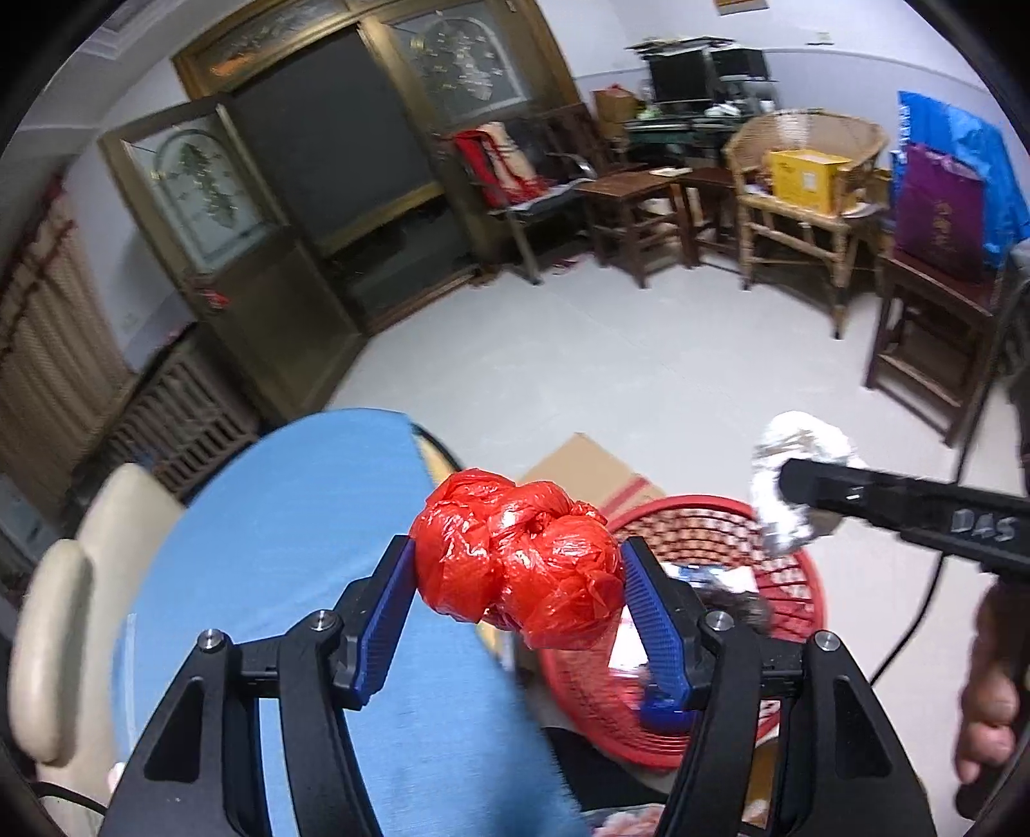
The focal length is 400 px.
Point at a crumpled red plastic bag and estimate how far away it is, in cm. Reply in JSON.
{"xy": [515, 573], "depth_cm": 10.5}
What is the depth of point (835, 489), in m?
0.111
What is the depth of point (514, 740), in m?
0.231
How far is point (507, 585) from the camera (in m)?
0.105
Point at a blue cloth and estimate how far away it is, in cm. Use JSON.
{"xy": [290, 516], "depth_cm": 50.6}
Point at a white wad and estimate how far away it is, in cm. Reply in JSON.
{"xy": [799, 443], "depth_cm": 13.9}
